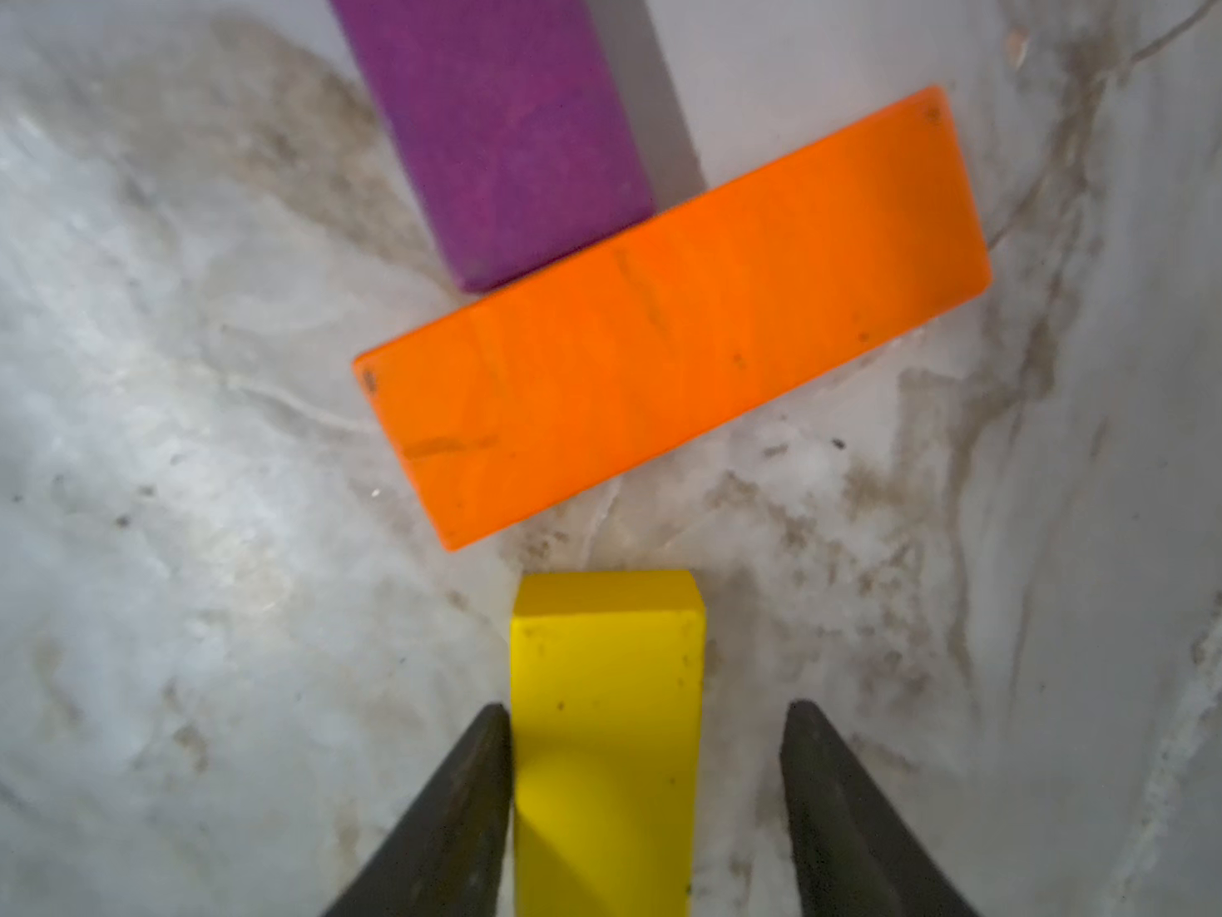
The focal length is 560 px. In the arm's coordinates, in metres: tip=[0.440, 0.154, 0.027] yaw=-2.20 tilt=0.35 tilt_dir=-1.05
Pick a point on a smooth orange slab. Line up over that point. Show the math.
Smooth orange slab: pixel (671, 316)
Where the gripper would land: (654, 733)
Gap right in the image ~ 0.001 m
Gap up in the image ~ 0.065 m
Image right, in the arm's axes = (cos(yaw), sin(yaw)) = (cos(-2.20), sin(-2.20)) = (-0.589, -0.808)
Image up, in the arm's axes = (-sin(yaw), cos(yaw)) = (0.808, -0.589)
Move = gap right * image right + gap up * image up = 0.001 * (-0.589, -0.808) + 0.065 * (0.808, -0.589) = (0.052, -0.039) m
Goal = tip + move = (0.440, 0.154) + (0.052, -0.039) = (0.492, 0.115) m
Length of the move = sqrt(0.052**2 + (-0.039)**2) = 0.065 m
Lined up to begin with (within 0.02 m)? 0.065 >= 0.02, so no
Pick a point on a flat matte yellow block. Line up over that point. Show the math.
Flat matte yellow block: pixel (606, 697)
Where the gripper would land: (654, 733)
Gap right in the image ~ -0.009 m
Gap up in the image ~ 0.012 m
Image right, in the arm's axes = (cos(yaw), sin(yaw)) = (cos(-2.20), sin(-2.20)) = (-0.589, -0.808)
Image up, in the arm's axes = (-sin(yaw), cos(yaw)) = (0.808, -0.589)
Move = gap right * image right + gap up * image up = -0.009 * (-0.589, -0.808) + 0.012 * (0.808, -0.589) = (0.015, 0.000) m
Goal = tip + move = (0.440, 0.154) + (0.015, 0.000) = (0.455, 0.154) m
Length of the move = sqrt(0.015**2 + 0.000**2) = 0.015 m
Lined up to begin with (within 0.02 m)? 0.015 < 0.02, so yes
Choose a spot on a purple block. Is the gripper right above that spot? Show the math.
Purple block: pixel (486, 91)
Where the gripper would land: (654, 733)
Gap right in the image ~ -0.024 m
Gap up in the image ~ 0.090 m
Image right, in the arm's axes = (cos(yaw), sin(yaw)) = (cos(-2.20), sin(-2.20)) = (-0.589, -0.808)
Image up, in the arm's axes = (-sin(yaw), cos(yaw)) = (0.808, -0.589)
Move = gap right * image right + gap up * image up = -0.024 * (-0.589, -0.808) + 0.090 * (0.808, -0.589) = (0.087, -0.034) m
Goal = tip + move = (0.440, 0.154) + (0.087, -0.034) = (0.527, 0.120) m
Length of the move = sqrt(0.087**2 + (-0.034)**2) = 0.093 m
Lined up (within 0.02 m)? 0.093 >= 0.02, so no
